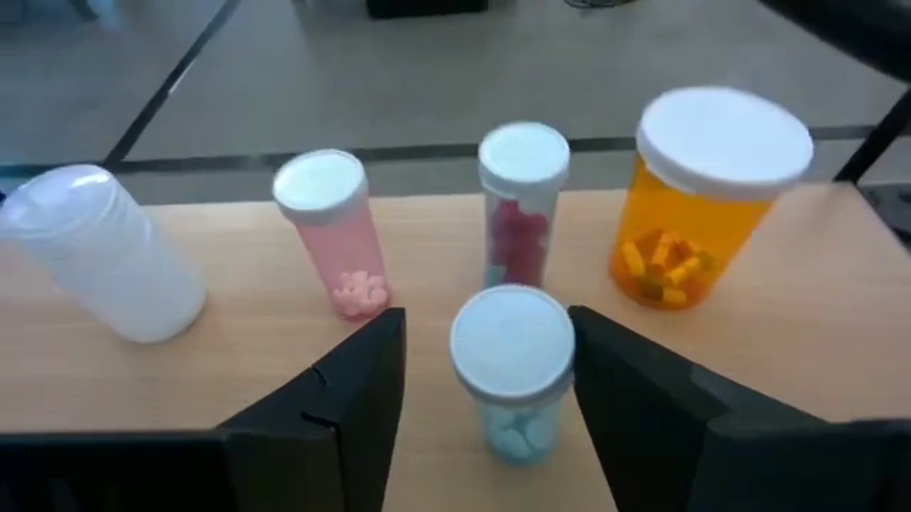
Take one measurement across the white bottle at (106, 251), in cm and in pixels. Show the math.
Actual size ≈ 3.7 cm
Opposite edges: (71, 296), (142, 207)
Size in the image = sqrt((142 - 71)^2 + (296 - 207)^2) = 114 px
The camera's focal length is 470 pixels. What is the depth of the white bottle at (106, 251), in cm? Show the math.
Distance = focal length * actual size / size in the image = 470 * 3.7 / 114 = 15.3 cm
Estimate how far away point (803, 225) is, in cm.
19.2
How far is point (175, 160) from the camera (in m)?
1.71
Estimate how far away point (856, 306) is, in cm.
16.7
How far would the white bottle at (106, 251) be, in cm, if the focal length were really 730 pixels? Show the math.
Distance = focal length * actual size / size in the image = 730 * 3.7 / 114 = 23.7 cm
